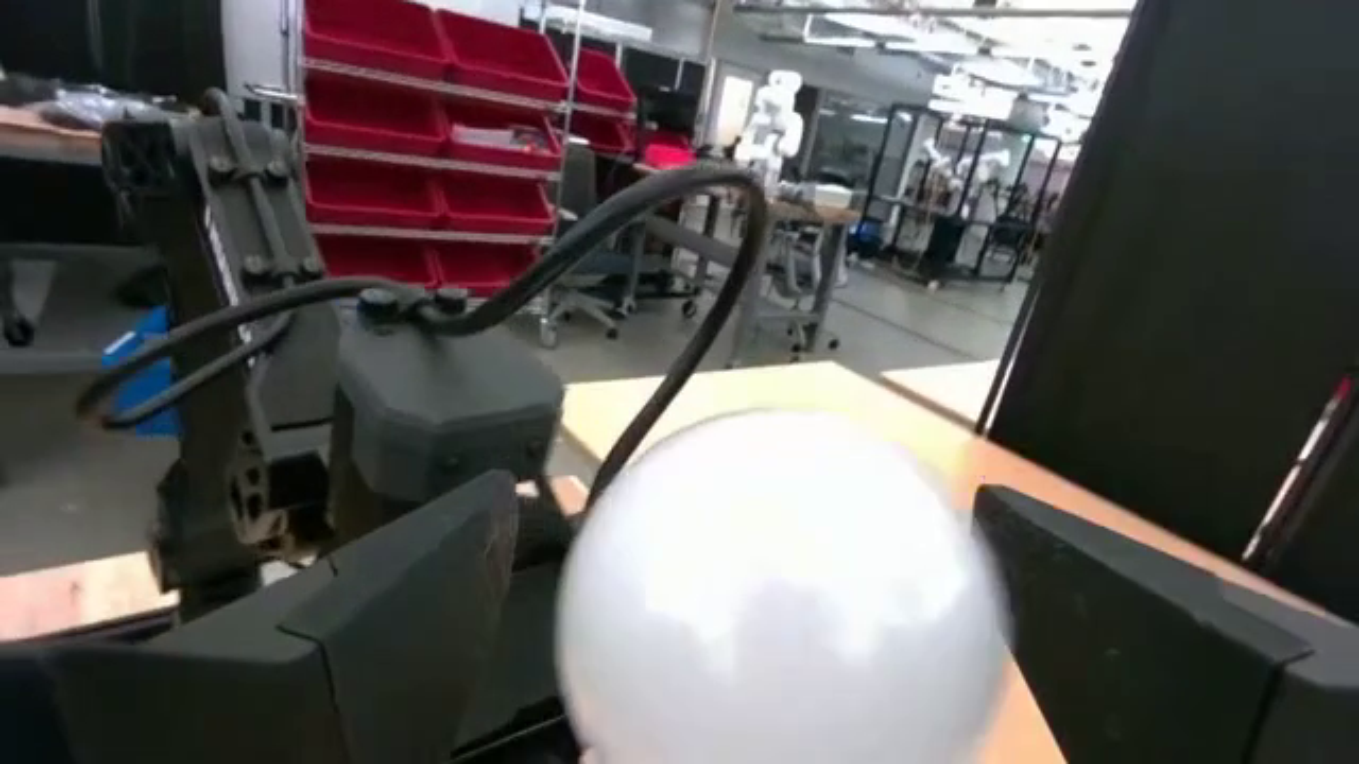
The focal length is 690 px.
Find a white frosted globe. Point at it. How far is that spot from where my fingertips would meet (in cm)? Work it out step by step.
Where the fingertips would meet: at (749, 502), depth: about 10.9 cm
White frosted globe: at (780, 637), depth: about 8.7 cm
Forward = object depth - fingertip depth = 8.7 - 10.9 = -2.2 cm
Right of the fingertips: about 0.2 cm
Down from the fingertips: about 1.3 cm
Distance = sqrt(forward^2 + right^2 + down^2) = sqrt((-2.2)^2 + 0.2^2 + 1.3^2) = 2.6 cm
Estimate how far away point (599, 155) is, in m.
3.779
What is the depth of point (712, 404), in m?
1.166
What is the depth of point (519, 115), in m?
3.225
